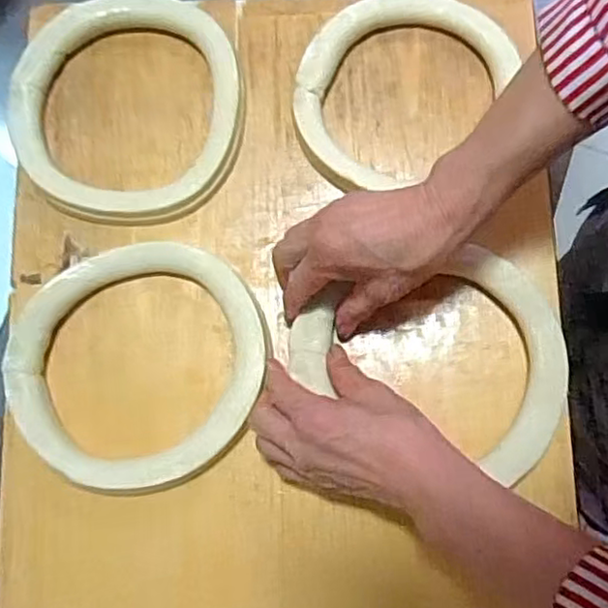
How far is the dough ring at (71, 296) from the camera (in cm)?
45.2
